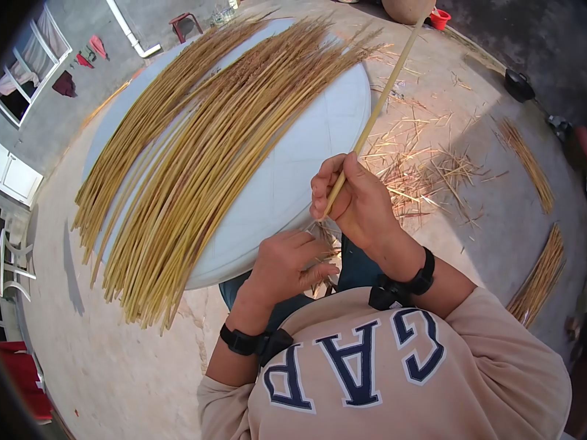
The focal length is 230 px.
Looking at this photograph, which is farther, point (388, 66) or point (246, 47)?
point (388, 66)

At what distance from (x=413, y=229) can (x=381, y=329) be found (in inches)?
36.37

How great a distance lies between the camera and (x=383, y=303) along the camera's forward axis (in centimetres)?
27.0

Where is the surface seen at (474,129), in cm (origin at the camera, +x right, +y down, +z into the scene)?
(127.9, -65.9, 112.8)

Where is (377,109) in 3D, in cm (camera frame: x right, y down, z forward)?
(9.6, -13.0, 22.8)

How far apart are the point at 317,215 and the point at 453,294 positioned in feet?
0.74

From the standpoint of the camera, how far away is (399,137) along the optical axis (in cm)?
116.3

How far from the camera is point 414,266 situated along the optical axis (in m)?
0.25

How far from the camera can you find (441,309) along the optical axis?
0.26 meters

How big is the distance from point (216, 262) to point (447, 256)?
3.552 feet

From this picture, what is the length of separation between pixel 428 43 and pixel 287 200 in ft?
8.50

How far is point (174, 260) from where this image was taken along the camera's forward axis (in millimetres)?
330

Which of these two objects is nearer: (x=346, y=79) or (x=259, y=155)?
(x=259, y=155)

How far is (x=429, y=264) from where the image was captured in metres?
0.26

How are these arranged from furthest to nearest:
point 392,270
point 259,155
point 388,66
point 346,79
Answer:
point 388,66 > point 346,79 > point 259,155 > point 392,270

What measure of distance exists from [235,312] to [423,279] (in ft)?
0.86

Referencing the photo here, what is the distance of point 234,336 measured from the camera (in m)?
0.28

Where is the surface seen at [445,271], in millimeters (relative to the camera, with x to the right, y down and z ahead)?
(211, 74, 257)

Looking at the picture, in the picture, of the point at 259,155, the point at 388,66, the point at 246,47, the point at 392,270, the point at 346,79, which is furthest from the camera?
the point at 388,66

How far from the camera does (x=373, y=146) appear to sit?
3.756 ft

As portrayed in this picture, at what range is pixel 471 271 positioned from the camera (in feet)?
2.92

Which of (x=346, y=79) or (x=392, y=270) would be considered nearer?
(x=392, y=270)

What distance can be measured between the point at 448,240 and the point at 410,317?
994mm
